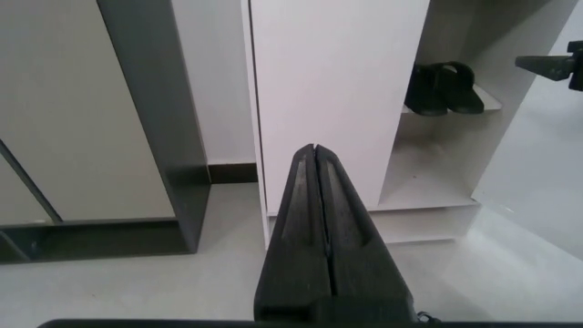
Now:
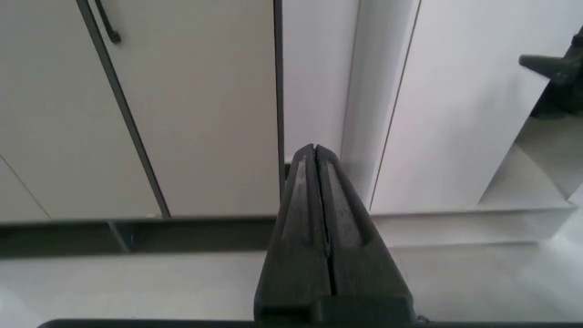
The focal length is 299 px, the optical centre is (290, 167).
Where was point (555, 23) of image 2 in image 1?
[397, 18]
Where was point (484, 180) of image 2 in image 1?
[378, 179]
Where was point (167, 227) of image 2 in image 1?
[75, 232]
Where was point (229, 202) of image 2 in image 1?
[118, 206]
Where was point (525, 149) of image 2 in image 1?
[442, 146]
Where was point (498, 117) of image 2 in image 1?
[372, 115]
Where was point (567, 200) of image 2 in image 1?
[470, 198]
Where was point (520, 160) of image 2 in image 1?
[436, 158]
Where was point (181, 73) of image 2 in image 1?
[22, 76]
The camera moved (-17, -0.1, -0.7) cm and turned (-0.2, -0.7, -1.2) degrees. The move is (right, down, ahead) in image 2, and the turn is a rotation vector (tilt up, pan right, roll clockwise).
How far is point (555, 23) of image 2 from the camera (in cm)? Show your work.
Same point in image 1: (397, 18)
Lens distortion: small
Without the rotation = (397, 18) rotated by (0.2, 0.7, 1.2) degrees = (404, 18)
Shift in x = 404 − 555 = -151 px
Pixels from centre = 404 − 290 = 114 px
Depth = (focal length × move right − pixels from centre × move ahead) / shift = (299 × (-17) − 114 × (-0.7)) / (-151) = (-5083 − (-79.8)) / (-151) = -5003.2 / (-151) = 33.1 cm
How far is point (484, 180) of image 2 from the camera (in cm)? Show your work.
Same point in image 1: (378, 179)
Lens distortion: small
Without the rotation = (378, 179) rotated by (0.2, 0.7, 1.2) degrees = (382, 180)
Shift in x = 382 − 484 = -102 px
Pixels from centre = 382 − 290 = 92 px
Depth = (focal length × move right − pixels from centre × move ahead) / shift = (299 × (-17) − 92 × (-0.7)) / (-102) = (-5083 − (-64.4)) / (-102) = -5018.6 / (-102) = 49.2 cm
